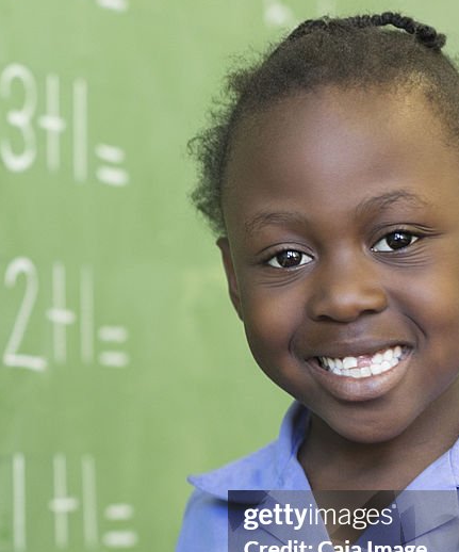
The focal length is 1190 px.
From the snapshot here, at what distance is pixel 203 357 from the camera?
1361mm

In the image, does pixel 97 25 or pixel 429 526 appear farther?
pixel 97 25

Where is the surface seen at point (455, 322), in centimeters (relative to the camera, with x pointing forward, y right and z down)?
(74, 14, 3)

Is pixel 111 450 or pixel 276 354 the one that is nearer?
pixel 276 354

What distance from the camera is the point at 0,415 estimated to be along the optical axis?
3.71 feet

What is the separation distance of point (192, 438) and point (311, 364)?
60cm

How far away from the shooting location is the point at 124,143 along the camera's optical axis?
128 cm

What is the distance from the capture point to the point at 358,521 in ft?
2.63

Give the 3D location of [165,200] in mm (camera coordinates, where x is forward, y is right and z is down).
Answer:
(1316, -71, -82)

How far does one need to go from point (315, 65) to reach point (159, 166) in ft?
1.83

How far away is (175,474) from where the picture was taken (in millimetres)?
1311

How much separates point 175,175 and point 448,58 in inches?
20.9

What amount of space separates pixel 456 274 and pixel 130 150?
61 cm

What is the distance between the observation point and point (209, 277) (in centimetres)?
137

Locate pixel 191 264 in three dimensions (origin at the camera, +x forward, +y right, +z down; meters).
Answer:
(1.34, -0.04, -0.01)

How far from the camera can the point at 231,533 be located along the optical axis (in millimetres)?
831

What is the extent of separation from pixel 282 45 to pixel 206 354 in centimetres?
60

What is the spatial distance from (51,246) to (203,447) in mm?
312

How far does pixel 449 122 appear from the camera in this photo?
77 cm

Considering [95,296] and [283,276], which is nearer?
[283,276]

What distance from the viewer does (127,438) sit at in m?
1.26
